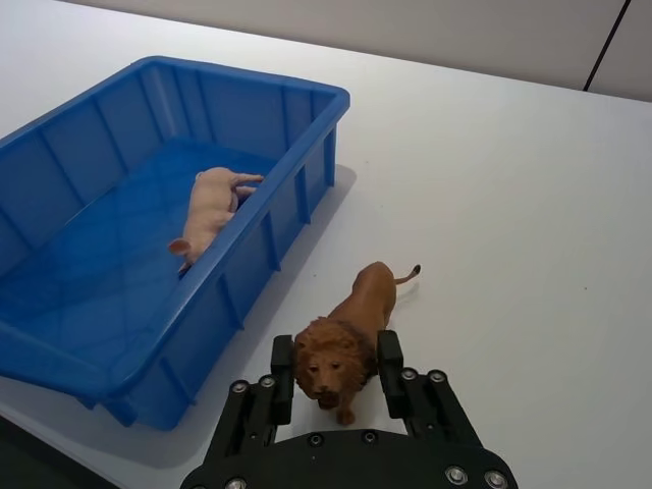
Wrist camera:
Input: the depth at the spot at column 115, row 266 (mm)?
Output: 266
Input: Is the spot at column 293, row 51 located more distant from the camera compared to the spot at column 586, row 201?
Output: Yes.
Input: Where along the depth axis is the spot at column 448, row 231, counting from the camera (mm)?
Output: 288
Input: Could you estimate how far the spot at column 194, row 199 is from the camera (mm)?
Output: 267
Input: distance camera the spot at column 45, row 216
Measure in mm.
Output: 270
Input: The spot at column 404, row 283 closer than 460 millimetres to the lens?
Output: Yes.
